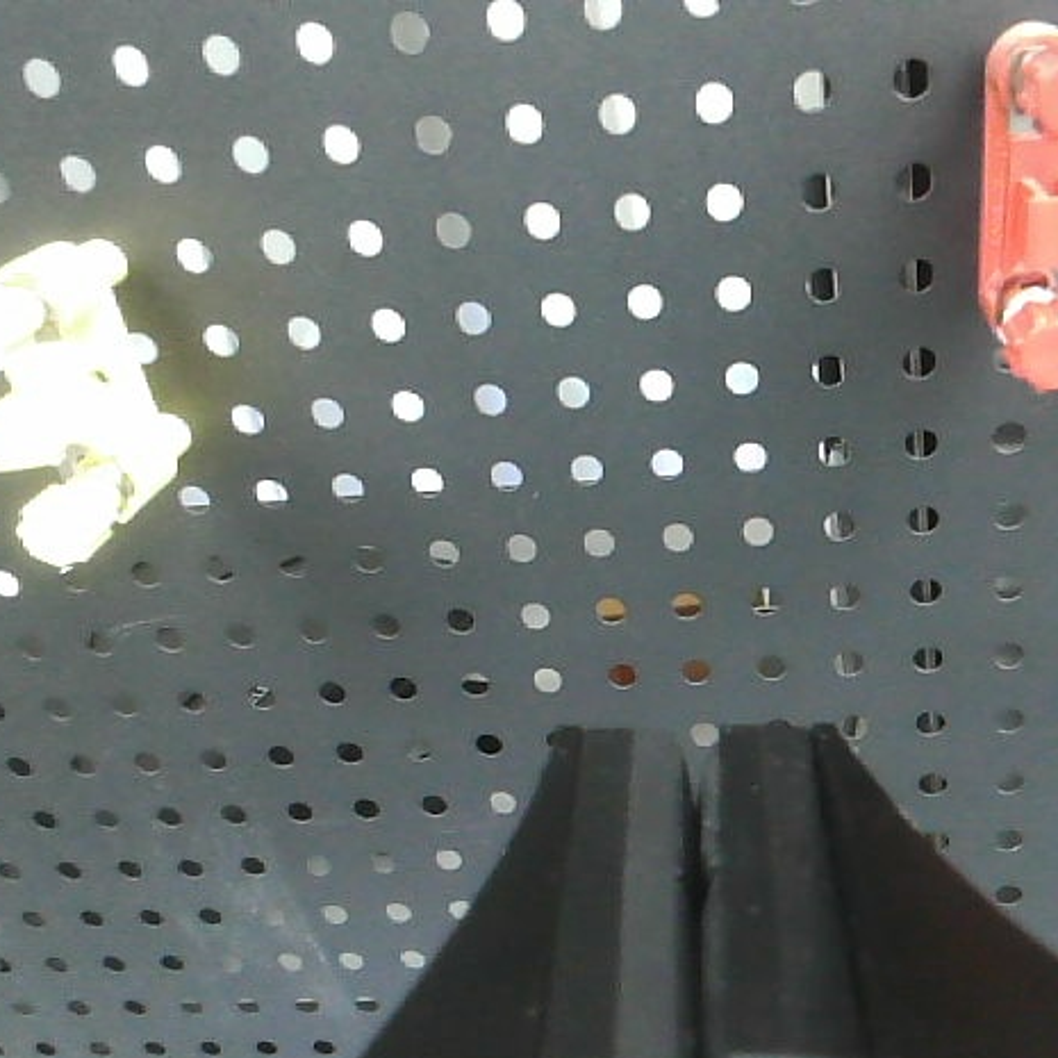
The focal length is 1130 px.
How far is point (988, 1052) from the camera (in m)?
0.063
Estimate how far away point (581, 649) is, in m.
0.239
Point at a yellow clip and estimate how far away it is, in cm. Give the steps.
Location: (71, 399)
Edges: (16, 259), (115, 524)
Size in pixels = sqrt((115 - 16)^2 + (524 - 259)^2) = 283 px
True size ≈ 4.9 cm
Depth = focal length * true size / size in pixels = 1130 * 4.9 / 283 = 19.6 cm
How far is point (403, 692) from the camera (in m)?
0.253
